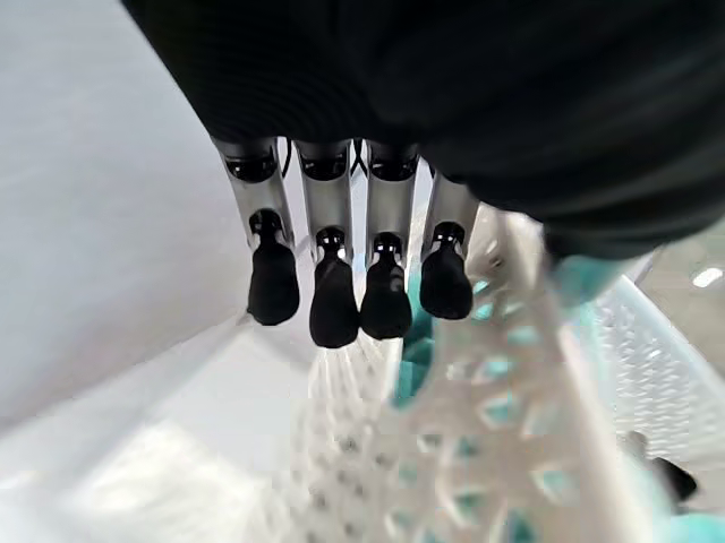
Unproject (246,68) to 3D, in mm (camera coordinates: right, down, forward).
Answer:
(-21, -38, 60)

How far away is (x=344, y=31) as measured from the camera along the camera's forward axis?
53 millimetres

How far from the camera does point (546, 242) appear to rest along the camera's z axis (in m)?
0.123

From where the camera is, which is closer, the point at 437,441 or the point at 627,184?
the point at 627,184

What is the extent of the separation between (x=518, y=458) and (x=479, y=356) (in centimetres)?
4.1

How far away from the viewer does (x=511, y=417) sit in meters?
0.133

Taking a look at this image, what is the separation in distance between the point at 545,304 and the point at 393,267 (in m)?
0.056

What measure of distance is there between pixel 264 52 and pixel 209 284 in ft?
2.063

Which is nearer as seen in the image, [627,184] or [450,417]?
[627,184]

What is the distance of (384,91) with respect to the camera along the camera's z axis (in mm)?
58

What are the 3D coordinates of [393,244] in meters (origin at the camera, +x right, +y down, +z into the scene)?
(0.008, -0.017, 0.126)

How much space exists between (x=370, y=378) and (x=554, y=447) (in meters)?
0.120

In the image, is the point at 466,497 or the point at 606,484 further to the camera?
the point at 466,497

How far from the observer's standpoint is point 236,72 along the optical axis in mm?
61

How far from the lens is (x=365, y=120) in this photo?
0.071 m

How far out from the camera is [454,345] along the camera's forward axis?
6.39 inches

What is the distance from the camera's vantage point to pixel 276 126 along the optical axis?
75 millimetres
